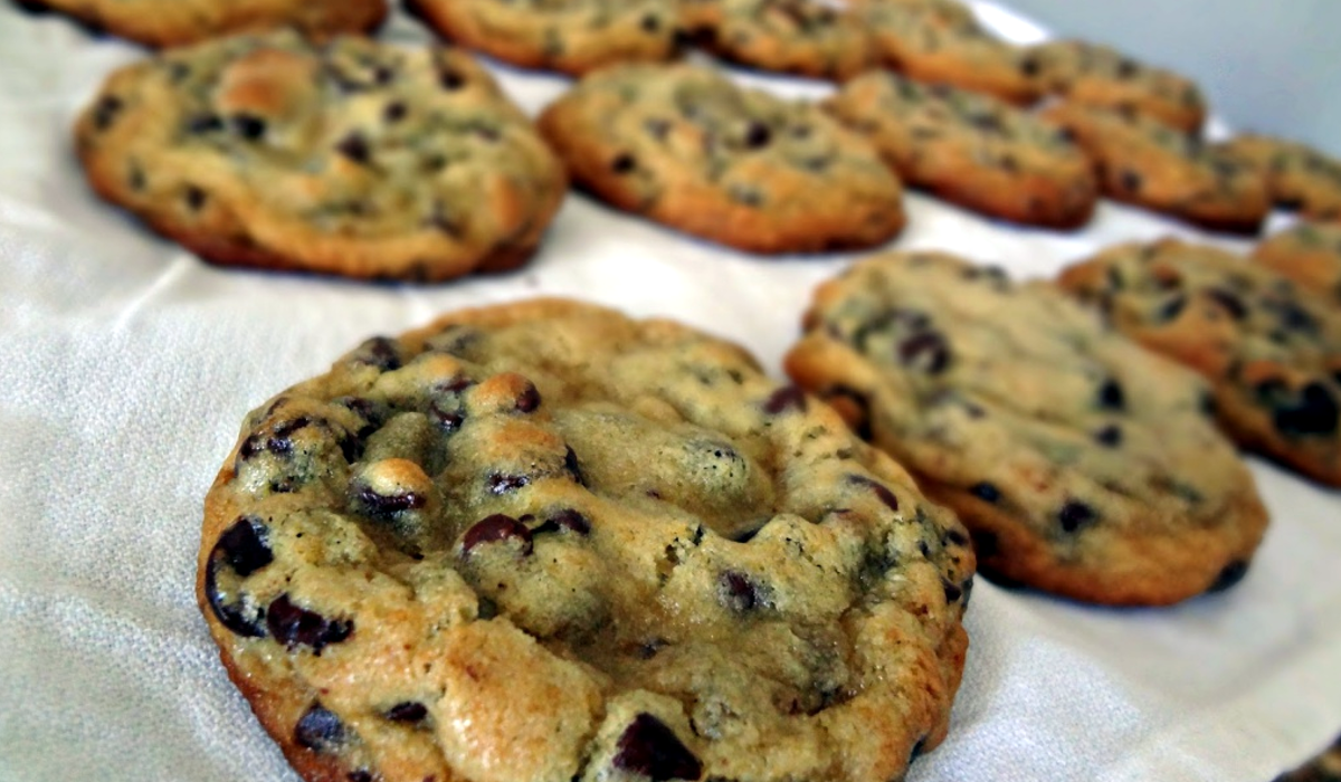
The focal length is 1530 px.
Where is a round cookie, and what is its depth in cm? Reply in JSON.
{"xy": [324, 158], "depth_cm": 26.3}
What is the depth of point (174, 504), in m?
0.20
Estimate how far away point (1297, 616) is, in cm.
25.1
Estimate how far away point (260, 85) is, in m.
0.27
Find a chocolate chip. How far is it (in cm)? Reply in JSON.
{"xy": [303, 626], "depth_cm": 16.7}
